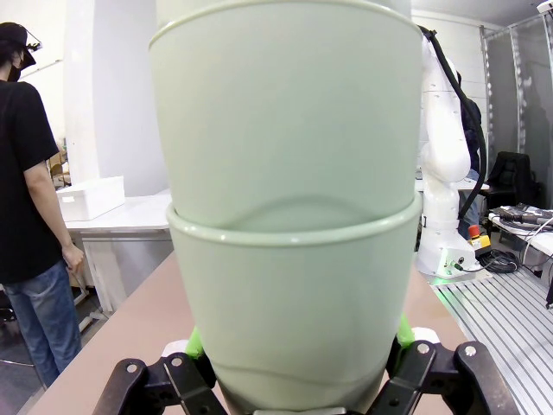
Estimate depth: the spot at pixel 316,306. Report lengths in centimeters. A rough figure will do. 7
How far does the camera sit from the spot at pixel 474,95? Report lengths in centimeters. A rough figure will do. 335
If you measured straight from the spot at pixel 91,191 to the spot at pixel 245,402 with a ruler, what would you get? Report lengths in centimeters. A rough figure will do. 149
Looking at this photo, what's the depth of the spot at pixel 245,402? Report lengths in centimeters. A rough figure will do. 9
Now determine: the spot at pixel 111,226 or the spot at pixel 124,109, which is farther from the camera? spot at pixel 124,109
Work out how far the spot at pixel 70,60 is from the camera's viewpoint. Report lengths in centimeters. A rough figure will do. 159
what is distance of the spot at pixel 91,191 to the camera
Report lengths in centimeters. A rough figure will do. 130
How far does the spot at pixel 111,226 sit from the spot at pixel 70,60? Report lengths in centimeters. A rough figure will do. 135
